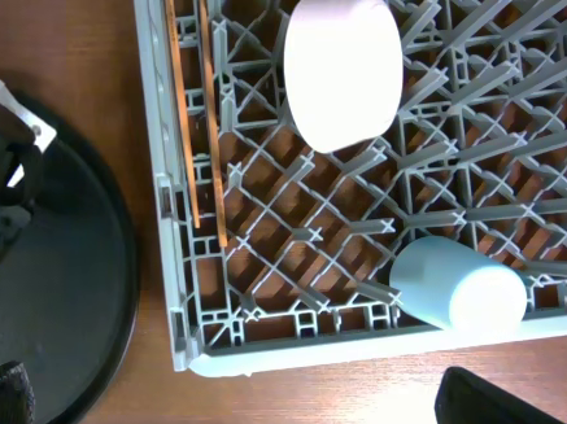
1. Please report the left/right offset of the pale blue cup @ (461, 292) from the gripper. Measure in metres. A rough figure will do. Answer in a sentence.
Measured left/right from the fingertips, the pale blue cup @ (461, 292) sits 0.16 metres to the right.
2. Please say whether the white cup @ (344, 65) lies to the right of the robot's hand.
yes
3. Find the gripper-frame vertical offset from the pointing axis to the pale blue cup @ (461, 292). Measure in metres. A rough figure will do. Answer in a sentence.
The up/down offset of the pale blue cup @ (461, 292) from the tool axis, in the gripper's own frame, is 0.09 metres down.
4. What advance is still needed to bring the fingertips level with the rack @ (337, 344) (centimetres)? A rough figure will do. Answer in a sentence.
In the gripper's forward direction, the gap from the tips to the rack @ (337, 344) measures 23 centimetres.
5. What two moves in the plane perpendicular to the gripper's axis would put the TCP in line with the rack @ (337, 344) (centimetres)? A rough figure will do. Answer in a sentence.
The alignment correction needed for the rack @ (337, 344) in the gripper's frame is 10 centimetres to the right and 18 centimetres down.
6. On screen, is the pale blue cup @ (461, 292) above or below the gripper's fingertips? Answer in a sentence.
The pale blue cup @ (461, 292) appears above the gripper's fingertips in the photo.
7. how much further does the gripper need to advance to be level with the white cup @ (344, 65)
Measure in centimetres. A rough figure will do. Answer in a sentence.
The remaining forward travel before the fingers are even with the white cup @ (344, 65) is 25 centimetres.
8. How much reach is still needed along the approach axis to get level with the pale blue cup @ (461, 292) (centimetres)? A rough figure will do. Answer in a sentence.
Along the tool axis, the pale blue cup @ (461, 292) sits beyond the tool tip by 18 centimetres.
